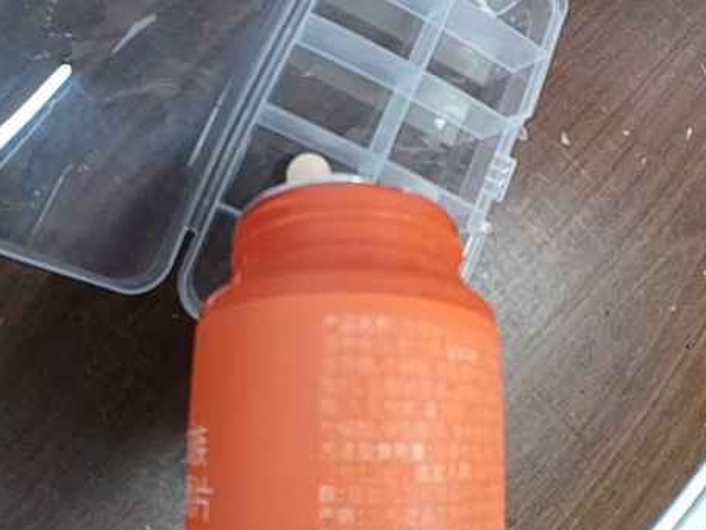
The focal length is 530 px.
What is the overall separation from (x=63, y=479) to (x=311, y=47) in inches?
5.34

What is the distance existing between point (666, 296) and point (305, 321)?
0.161 metres

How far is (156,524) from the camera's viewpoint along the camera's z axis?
0.131 metres

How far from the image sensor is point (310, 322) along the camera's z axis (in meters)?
0.067

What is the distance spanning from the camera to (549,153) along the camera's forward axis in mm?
155

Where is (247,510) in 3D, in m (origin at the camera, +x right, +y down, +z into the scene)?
(-0.013, 0.031, 0.061)

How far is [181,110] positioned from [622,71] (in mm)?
147

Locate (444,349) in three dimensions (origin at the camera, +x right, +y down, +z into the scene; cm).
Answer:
(1.2, 1.1, 7.0)

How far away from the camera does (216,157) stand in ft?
0.414

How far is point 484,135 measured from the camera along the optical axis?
0.462 feet

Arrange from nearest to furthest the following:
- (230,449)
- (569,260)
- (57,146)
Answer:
(230,449) → (57,146) → (569,260)

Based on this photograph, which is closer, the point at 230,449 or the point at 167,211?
the point at 230,449

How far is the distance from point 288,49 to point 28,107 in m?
0.070

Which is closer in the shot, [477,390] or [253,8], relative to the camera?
[477,390]

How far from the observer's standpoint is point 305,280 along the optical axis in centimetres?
7.0

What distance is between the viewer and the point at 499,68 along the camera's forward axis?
139 mm

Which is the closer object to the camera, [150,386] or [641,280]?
[150,386]

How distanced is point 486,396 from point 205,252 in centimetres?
8.4

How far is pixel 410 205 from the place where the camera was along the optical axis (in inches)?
3.24

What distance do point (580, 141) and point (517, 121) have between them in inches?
1.41

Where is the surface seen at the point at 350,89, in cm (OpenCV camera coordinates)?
(0.0, -4.6, 13.2)

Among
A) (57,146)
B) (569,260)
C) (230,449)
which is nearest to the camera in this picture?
(230,449)

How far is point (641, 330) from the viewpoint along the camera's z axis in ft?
0.557
